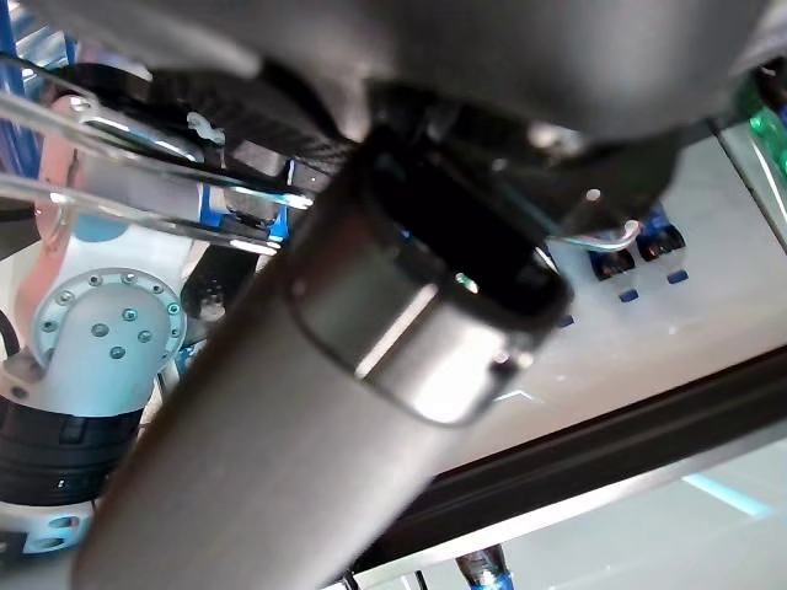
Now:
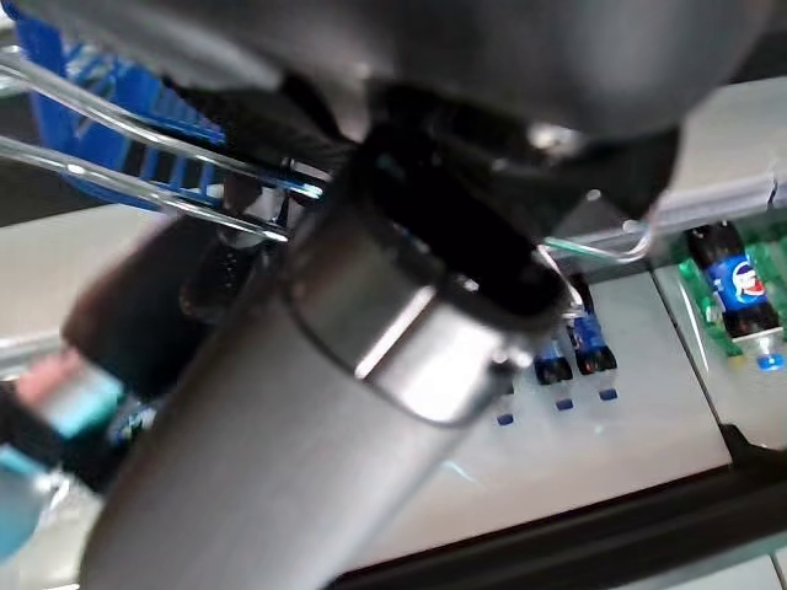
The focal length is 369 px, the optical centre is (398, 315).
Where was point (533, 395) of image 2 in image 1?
[593, 291]
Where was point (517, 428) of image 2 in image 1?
[578, 329]
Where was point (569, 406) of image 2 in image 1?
[634, 296]
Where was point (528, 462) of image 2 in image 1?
[594, 360]
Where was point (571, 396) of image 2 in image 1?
[635, 286]
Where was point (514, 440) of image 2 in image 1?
[576, 344]
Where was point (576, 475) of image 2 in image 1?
[648, 365]
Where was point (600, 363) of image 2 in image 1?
[666, 244]
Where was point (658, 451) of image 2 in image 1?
[740, 329]
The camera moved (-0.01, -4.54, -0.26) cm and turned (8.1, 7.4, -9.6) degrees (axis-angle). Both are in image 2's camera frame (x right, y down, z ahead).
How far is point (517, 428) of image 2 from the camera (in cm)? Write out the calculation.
Match in image 1: (578, 329)
Lens distortion: small
Without the rotation = (578, 329) rotated by (-8.1, -7.4, 9.6) degrees = (516, 405)
Disparity in y = 405 − 428 = -23 px
Pixels from centre = 405 − 315 = 90 px
Depth = (focal length × move down − pixels from centre × move ahead) / disparity = (369 × (-4.54) − 90 × (-0.26)) / (-23) = (-1675.26 − (-23.4)) / (-23) = -1651.86 / (-23) = 71.8 cm
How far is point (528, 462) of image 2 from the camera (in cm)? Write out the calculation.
Match in image 1: (594, 360)
Lens distortion: small
Without the rotation = (594, 360) rotated by (-8.1, -7.4, 9.6) degrees = (528, 438)
Disparity in y = 438 − 462 = -24 px
Pixels from centre = 438 − 315 = 123 px
Depth = (focal length × move down − pixels from centre × move ahead) / disparity = (369 × (-4.54) − 123 × (-0.26)) / (-24) = (-1675.26 − (-31.98)) / (-24) = -1643.28 / (-24) = 68.5 cm
